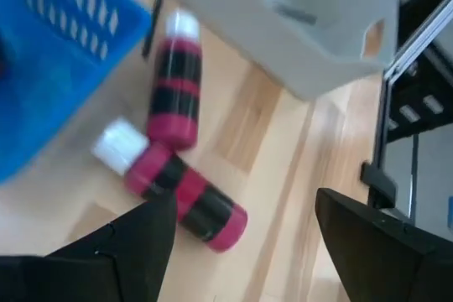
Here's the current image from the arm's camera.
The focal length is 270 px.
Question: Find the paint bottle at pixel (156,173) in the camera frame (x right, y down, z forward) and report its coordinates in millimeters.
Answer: -39, 11, 150

